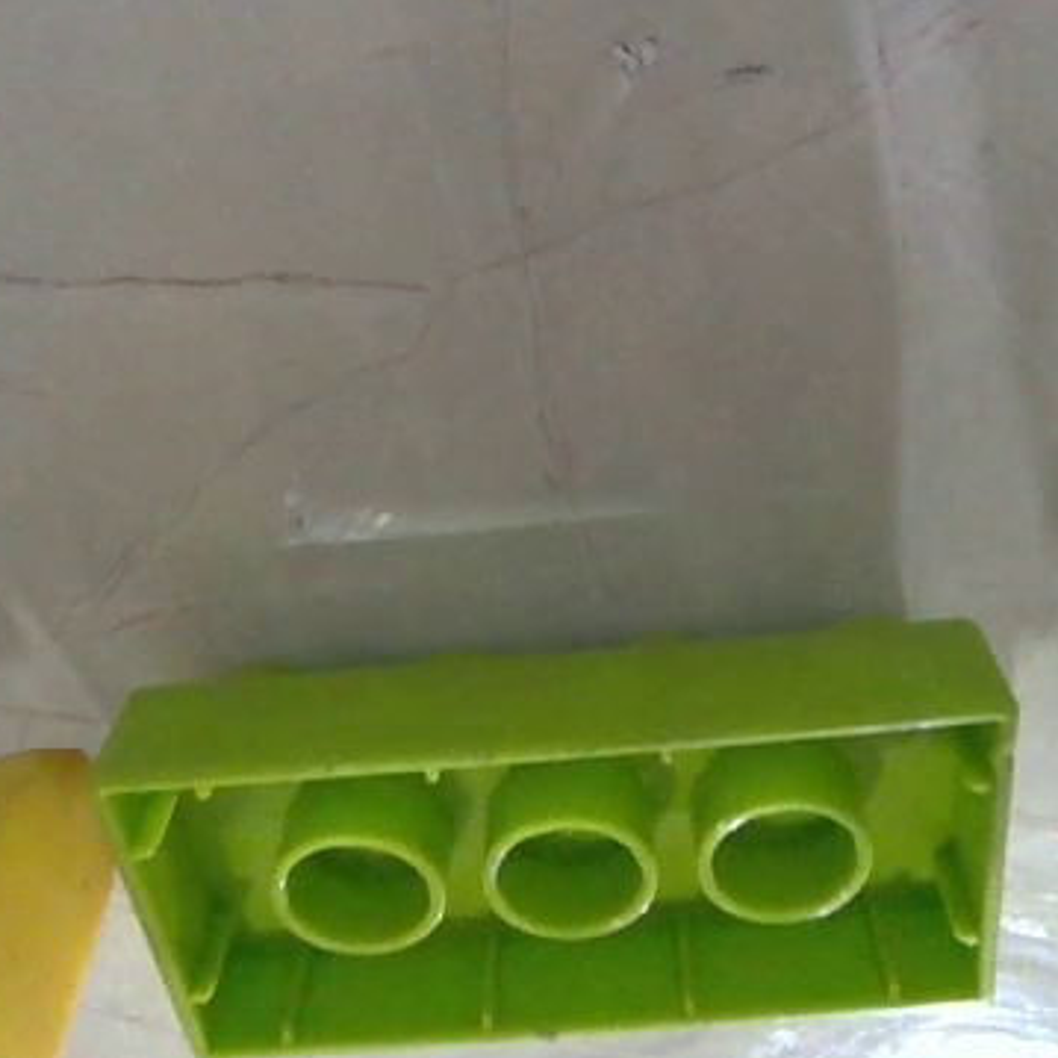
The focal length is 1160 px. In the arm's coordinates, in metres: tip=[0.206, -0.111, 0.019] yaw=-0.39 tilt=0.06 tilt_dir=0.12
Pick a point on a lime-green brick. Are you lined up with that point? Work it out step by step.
Lime-green brick: pixel (564, 859)
Going straight down, the gripper lands at: (611, 813)
Gap right in the picture: about -0.004 m
Gap up in the picture: about -0.002 m
Picture right, in the arm's axes = (cos(yaw), sin(yaw)) = (cos(-0.39), sin(-0.39)) = (0.925, -0.380)
Picture up, in the arm's axes = (-sin(yaw), cos(yaw)) = (0.380, 0.925)
Move = gap right * picture right + gap up * picture up = -0.004 * (0.925, -0.380) + (-0.002) * (0.380, 0.925) = (-0.004, 0.000) m
New position = tip + move = (0.206, -0.111) + (-0.004, 0.000) = (0.202, -0.111) m
Distance to move = sqrt((-0.004)^2 + 0.000^2) = 0.004 m
Lined up (within 0.02 m)? 0.004 < 0.02, so yes
